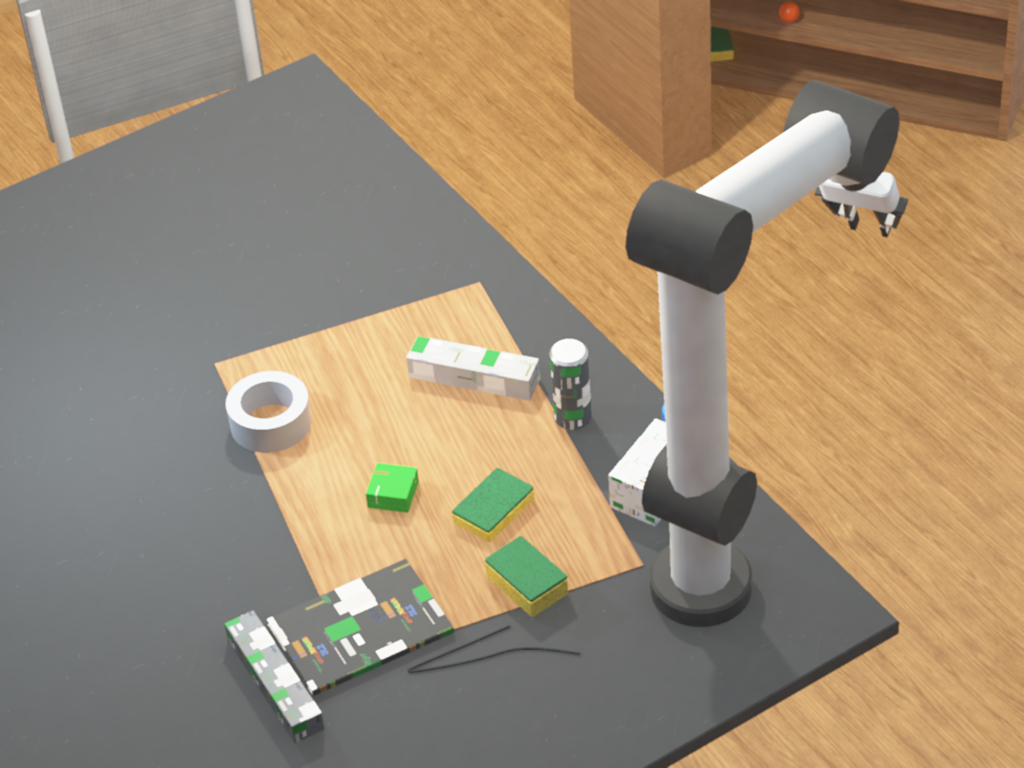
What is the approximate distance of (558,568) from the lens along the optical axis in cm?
347.4

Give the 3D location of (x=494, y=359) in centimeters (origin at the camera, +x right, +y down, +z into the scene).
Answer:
(-2.5, -3.5, 375.8)

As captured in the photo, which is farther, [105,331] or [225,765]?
[105,331]

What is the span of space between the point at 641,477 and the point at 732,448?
141.3 cm

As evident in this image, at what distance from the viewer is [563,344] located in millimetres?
3637

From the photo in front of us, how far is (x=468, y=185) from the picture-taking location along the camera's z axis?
5.530m

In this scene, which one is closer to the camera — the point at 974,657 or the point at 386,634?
the point at 386,634

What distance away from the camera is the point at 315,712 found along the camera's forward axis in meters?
3.331

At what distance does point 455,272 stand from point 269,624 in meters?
0.722

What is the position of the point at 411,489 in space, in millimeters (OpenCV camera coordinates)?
(-138, 145, 3613)

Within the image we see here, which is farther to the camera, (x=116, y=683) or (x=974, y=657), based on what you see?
(x=974, y=657)

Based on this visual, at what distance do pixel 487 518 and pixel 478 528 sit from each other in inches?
0.72

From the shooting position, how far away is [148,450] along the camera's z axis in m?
3.731

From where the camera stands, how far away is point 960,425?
4945mm

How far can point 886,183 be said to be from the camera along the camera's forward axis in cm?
339.8

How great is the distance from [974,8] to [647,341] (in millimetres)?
967

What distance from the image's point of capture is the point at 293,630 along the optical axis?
3459 mm
